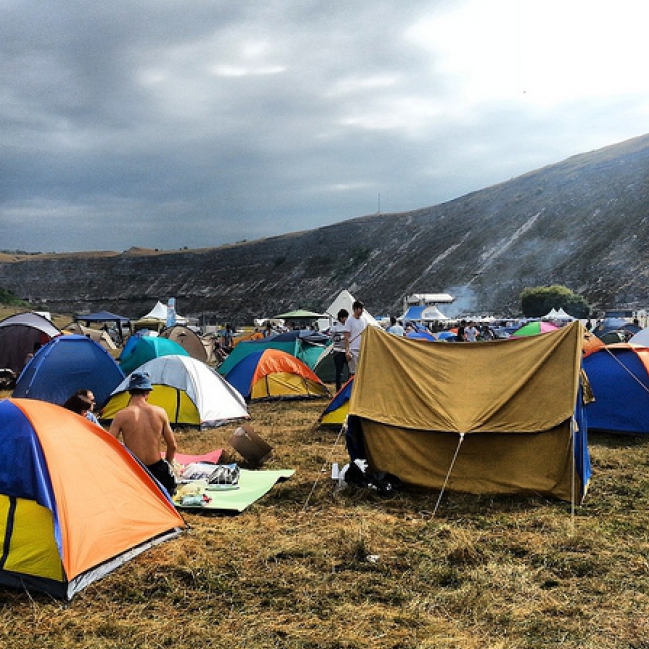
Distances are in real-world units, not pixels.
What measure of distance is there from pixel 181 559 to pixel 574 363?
14.0 feet

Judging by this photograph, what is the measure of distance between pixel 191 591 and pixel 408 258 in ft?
214

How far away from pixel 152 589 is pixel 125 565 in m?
0.45

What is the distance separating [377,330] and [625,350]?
4.21 m

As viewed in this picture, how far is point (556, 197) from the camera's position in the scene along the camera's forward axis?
198 ft

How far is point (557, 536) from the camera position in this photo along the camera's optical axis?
5.22 m

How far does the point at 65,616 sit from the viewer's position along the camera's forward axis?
157 inches

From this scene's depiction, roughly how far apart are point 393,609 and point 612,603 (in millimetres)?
1397

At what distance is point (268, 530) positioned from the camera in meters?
5.60

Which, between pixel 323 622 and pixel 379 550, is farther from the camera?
pixel 379 550

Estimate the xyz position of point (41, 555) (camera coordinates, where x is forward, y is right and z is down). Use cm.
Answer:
(437, -195, 159)

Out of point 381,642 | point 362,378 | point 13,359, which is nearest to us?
point 381,642

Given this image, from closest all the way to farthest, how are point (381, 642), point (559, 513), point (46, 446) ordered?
point (381, 642) < point (46, 446) < point (559, 513)

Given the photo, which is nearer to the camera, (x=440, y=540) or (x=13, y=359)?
(x=440, y=540)

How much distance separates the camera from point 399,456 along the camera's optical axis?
6.93 m

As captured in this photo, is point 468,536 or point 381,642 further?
point 468,536

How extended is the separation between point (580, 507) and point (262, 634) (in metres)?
3.67

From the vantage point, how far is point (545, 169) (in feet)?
229

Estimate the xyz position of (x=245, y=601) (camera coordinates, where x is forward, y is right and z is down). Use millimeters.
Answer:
(4194, -521, 1837)

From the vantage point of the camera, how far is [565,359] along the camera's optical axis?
6647 millimetres

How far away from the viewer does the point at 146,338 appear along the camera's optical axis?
1544 centimetres

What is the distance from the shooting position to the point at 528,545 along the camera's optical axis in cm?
505

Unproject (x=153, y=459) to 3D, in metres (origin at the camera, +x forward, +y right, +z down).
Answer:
(6.13, -1.66, 1.31)
